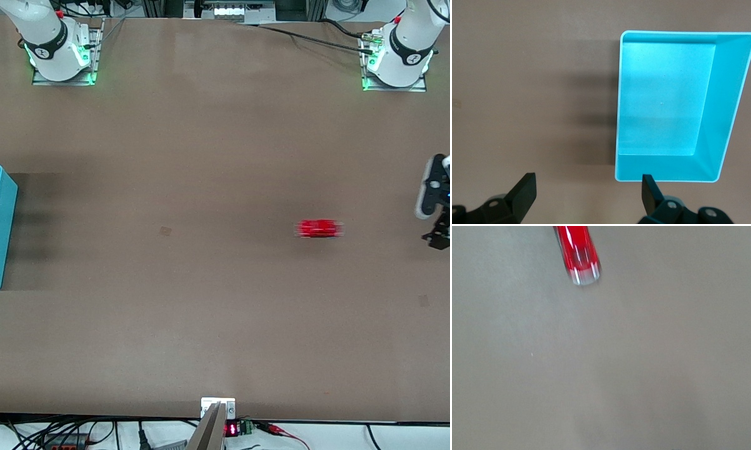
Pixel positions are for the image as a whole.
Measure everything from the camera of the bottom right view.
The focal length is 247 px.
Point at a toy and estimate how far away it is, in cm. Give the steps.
Location: (574, 245)
Edge pixels: (560, 248), (590, 239)
Size in pixels = √((590 − 560)² + (248 − 239)²) = 31 px
True size ≈ 4.4 cm
Distance from the camera = focal length × true size / size in pixels = 247 × 4.4 / 31 = 35.1 cm
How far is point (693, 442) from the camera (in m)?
0.383
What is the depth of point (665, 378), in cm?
37.5
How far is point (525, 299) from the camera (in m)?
0.352
